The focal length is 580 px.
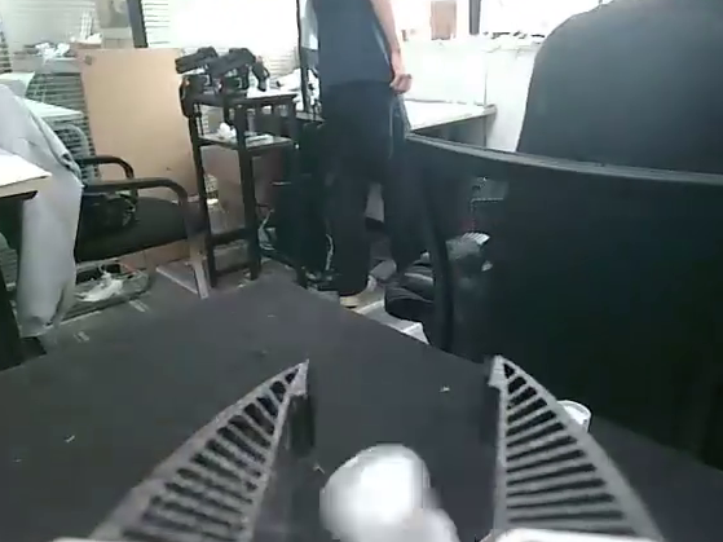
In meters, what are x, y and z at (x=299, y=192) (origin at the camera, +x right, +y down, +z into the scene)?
(-0.236, -0.301, 2.246)

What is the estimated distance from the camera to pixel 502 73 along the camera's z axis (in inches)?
97.01

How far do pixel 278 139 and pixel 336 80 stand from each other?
443 mm

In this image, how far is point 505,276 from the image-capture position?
688mm

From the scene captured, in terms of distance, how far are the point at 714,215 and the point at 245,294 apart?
0.50 metres

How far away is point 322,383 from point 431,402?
3.93 inches

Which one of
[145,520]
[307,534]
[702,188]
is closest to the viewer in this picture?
[145,520]

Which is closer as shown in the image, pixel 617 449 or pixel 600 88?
pixel 617 449

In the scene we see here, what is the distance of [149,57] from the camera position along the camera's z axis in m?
2.31

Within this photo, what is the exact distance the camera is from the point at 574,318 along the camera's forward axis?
65.7cm

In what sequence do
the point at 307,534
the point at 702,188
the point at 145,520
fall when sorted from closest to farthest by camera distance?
the point at 145,520 < the point at 307,534 < the point at 702,188

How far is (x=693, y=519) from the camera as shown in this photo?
36.3cm

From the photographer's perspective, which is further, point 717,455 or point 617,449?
point 717,455

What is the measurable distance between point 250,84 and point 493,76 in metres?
1.05

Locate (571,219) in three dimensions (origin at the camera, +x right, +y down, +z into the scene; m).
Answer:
(0.223, -0.055, 0.611)

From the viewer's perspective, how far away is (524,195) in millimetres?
631

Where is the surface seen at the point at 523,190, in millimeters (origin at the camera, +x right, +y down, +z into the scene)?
(176, -88, 630)

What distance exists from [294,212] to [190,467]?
7.250 ft

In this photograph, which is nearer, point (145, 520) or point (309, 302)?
point (145, 520)

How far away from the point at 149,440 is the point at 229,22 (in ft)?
9.12

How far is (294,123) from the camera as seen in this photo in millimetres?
2155

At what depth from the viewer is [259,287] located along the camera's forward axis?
2.280 feet

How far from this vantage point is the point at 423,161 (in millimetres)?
743
